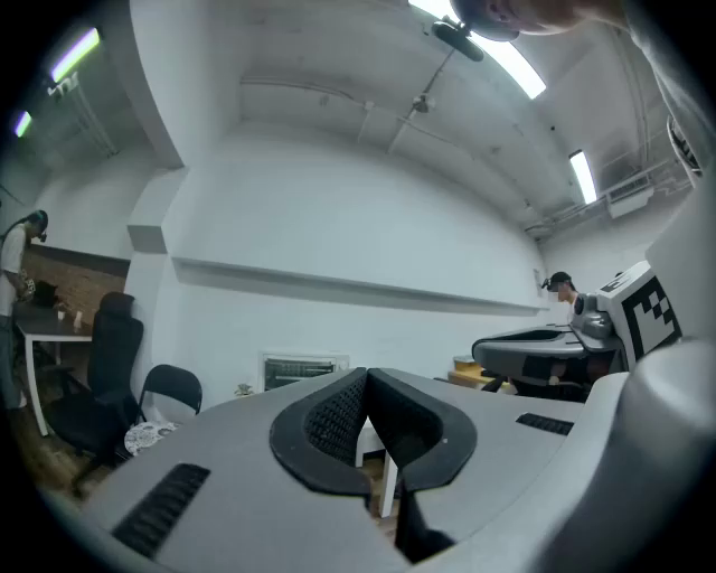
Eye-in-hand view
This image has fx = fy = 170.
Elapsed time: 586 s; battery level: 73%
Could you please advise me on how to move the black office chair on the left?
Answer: Please hold it firmly by its backrest and guide it slowly, keeping clear of the table and the chair beside it.
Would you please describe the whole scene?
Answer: This is a wide fisheye view of a white-walled room with bright strip lights on the ceiling, seen past a gripper with dark jaws. On the left, a person stands by a table near a black office chair and a folding chair. On the right, a person in a dark cap is near some grey and white equipment with a black-and-white marker.
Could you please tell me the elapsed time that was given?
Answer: 586 s
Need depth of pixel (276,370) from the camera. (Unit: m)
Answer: 0.68 meters
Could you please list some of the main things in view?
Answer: Gripper jaws, chairs, a table, people, ceiling lights
